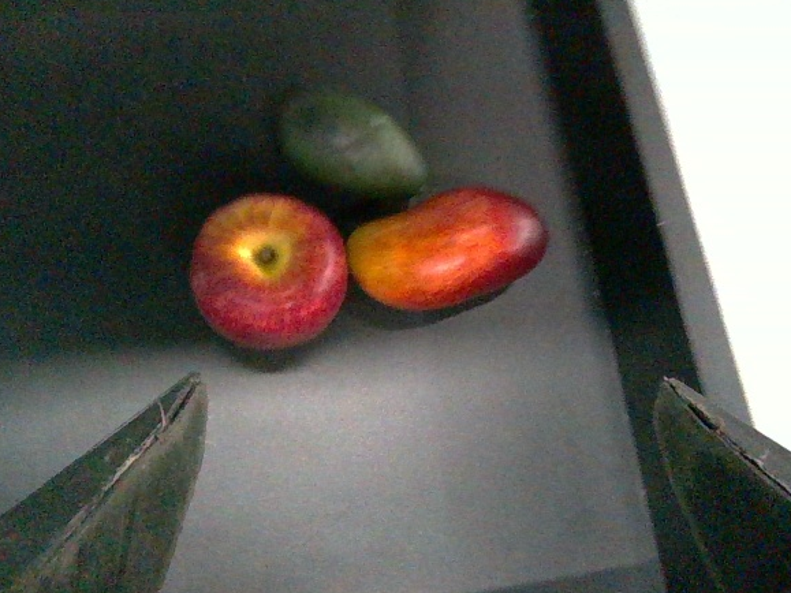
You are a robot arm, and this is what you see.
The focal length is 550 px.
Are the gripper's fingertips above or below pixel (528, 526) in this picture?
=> above
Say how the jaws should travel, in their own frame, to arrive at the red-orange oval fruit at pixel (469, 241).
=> right 0.038m, down 0.065m, forward 0.194m
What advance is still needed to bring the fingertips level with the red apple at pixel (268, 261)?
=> 0.154m
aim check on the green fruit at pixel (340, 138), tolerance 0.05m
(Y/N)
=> Y
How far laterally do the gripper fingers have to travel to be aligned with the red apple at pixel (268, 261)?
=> left 0.065m
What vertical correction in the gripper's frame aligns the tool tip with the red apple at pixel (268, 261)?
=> down 0.056m
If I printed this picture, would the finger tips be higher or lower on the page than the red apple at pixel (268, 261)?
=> lower
